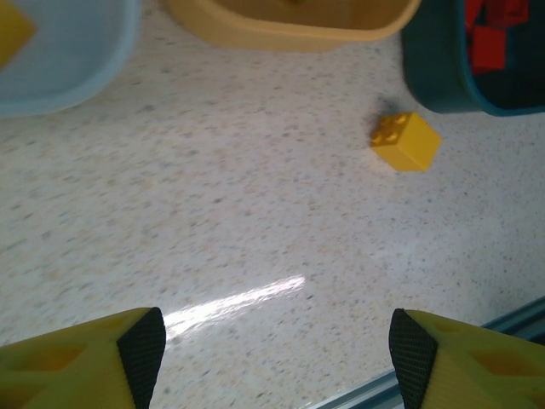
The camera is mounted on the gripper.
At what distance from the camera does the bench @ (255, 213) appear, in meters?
approx. 0.244 m

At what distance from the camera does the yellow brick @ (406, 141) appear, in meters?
approx. 0.253 m

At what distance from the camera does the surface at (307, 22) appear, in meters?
approx. 0.241 m

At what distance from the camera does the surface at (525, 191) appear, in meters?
approx. 0.370 m

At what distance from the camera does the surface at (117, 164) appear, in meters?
approx. 0.204 m

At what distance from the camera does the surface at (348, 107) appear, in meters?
approx. 0.266 m

